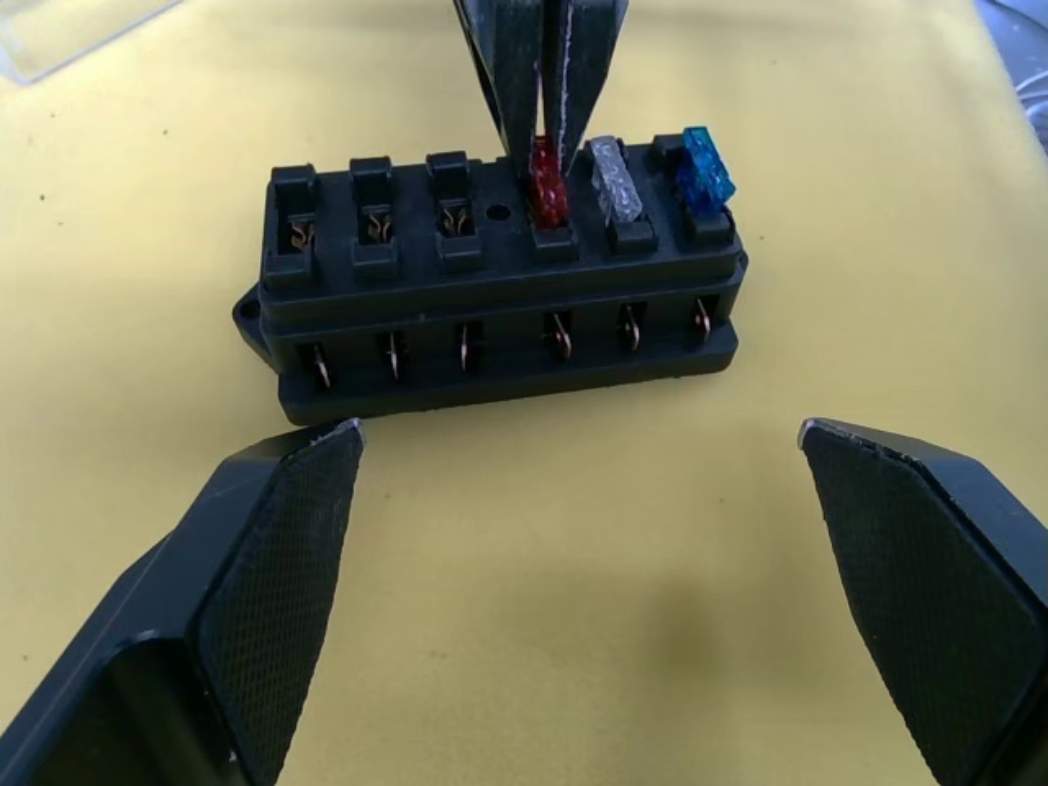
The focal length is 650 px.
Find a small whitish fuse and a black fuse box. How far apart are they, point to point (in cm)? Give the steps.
Small whitish fuse: at (613, 180), depth ≈ 12.4 cm
Black fuse box: at (413, 290), depth ≈ 11.7 cm
Offset across the image ≈ 4.4 cm
Depth offset = 12.4 − 11.7 = 0.7 cm
Total distance = √(offset across the image² + depth offset²) = √(4.4² + 0.7²) = 4.5 cm
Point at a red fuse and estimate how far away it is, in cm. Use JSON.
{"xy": [547, 184], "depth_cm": 12.1}
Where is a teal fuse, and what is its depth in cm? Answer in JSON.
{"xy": [704, 180], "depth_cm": 12.1}
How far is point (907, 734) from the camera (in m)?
0.095
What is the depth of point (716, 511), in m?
0.124
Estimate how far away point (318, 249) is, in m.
0.122
